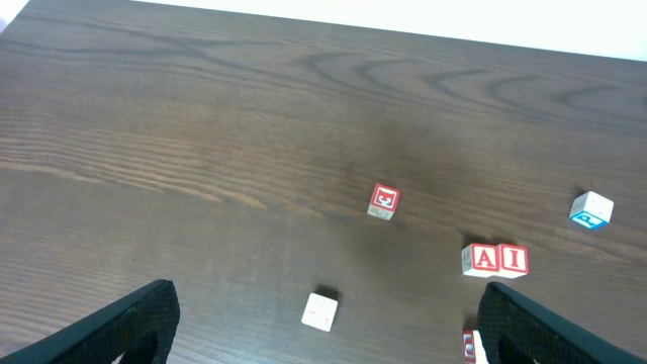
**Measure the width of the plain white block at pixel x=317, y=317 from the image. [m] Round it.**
About 0.03 m.

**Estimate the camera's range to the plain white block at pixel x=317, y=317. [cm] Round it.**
33 cm.

